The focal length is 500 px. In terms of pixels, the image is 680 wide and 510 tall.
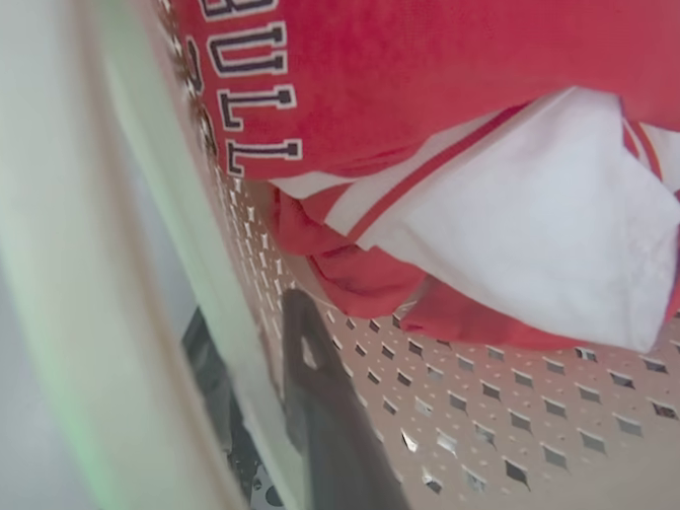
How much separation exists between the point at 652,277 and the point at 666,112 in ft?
0.162

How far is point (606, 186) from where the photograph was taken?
14.9 centimetres

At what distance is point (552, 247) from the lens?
0.499 ft

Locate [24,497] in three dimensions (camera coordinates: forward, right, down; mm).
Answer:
(479, -336, 261)

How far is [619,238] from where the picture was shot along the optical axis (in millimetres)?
155

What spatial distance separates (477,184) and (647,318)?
7.0cm

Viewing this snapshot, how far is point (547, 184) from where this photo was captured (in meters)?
0.146

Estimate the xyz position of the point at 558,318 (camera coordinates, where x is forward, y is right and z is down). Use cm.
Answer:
(16.0, 6.6, 2.0)

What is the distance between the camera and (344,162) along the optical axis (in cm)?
13.6

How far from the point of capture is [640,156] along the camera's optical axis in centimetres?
15.5

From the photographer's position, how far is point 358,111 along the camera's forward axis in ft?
0.422

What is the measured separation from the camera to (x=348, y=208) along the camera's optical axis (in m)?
0.156

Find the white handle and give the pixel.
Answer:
[59, 261]

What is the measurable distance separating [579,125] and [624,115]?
0.013 meters
